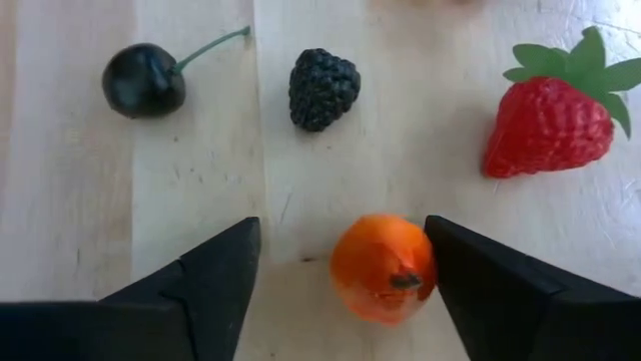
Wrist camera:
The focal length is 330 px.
Query: Sweeping the strawberry seen at x=546, y=122 away from the dark cherry seen at x=143, y=81 means moving it which way in the image, left or right?
Result: right
Query: Would it be a mistake to describe the small orange fruit seen at x=383, y=270 as being to the left of the strawberry seen at x=546, y=122 in this photo?
Result: no
Query: Suppose this picture is shown in a mirrored, selfie-style preview. Does the dark cherry seen at x=143, y=81 appear on the right or left side of the blackberry?
Result: right
Query: Suppose the wrist-camera picture is spun 180 degrees. Of the small orange fruit seen at x=383, y=270 or the blackberry, which ends up closer to the image's top?
Result: the small orange fruit
